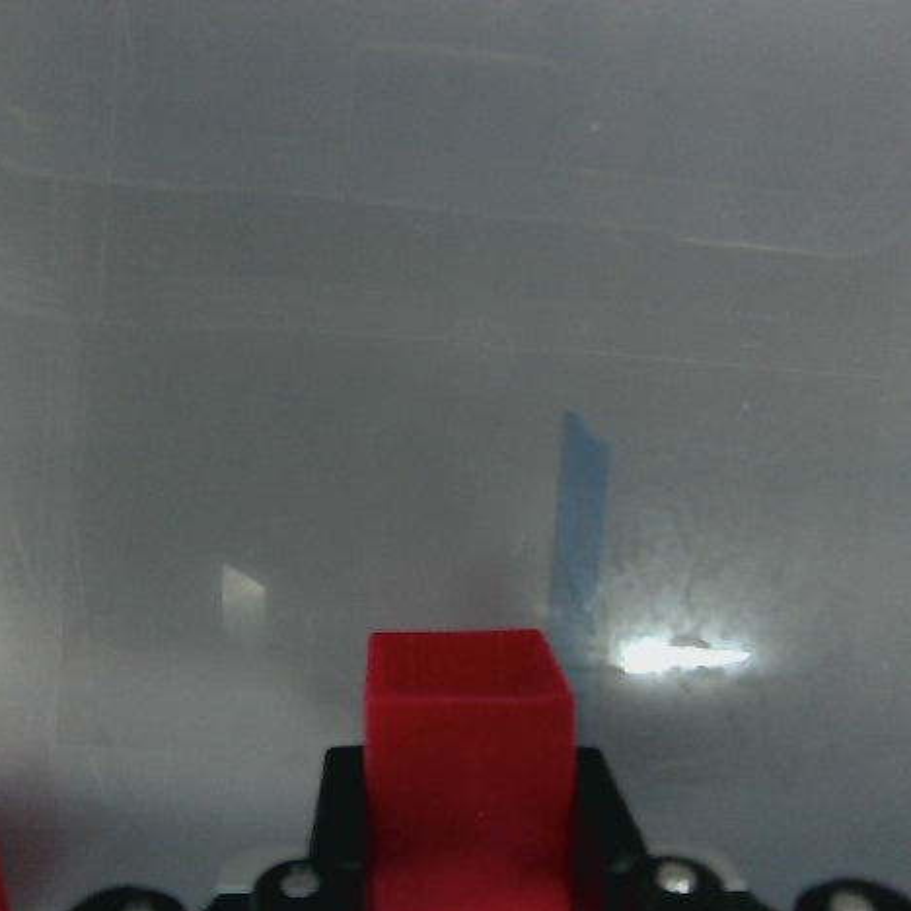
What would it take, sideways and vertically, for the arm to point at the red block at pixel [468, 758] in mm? left by 2; up by 15
